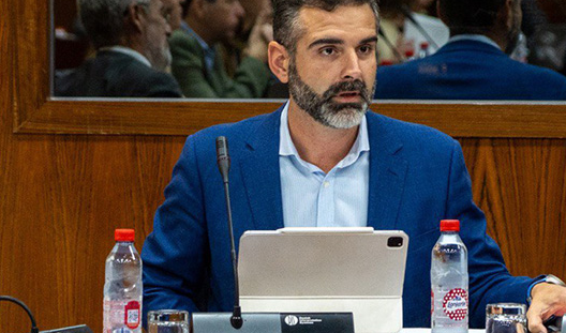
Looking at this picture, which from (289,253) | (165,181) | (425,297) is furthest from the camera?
(165,181)

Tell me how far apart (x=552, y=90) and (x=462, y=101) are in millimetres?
318

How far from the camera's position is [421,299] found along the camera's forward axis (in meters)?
5.32

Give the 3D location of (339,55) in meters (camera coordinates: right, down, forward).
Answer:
(0.13, -0.25, 5.47)

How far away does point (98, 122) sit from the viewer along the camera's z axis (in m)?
7.69

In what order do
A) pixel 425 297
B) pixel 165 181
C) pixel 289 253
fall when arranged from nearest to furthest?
pixel 289 253
pixel 425 297
pixel 165 181

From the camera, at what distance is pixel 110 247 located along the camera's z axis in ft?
25.2

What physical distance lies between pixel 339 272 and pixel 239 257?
0.19m

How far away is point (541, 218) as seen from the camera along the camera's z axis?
7.71m

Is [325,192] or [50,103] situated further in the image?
[50,103]

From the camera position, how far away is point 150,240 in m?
5.39

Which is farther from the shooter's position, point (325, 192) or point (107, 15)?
point (107, 15)

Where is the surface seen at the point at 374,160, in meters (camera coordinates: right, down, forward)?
(0.20, -0.01, 5.48)

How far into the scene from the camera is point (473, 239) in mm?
5388

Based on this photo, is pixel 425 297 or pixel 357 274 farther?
pixel 425 297

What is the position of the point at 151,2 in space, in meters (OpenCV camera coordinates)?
(-0.44, -0.55, 8.28)

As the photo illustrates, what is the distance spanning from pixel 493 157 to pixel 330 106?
2.34 meters

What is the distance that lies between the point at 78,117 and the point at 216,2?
40.8 inches

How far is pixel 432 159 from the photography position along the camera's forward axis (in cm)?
554

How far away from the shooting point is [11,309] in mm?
7855

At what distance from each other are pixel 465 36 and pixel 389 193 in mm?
2714

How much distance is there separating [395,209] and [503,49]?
273 centimetres

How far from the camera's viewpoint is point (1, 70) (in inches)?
302
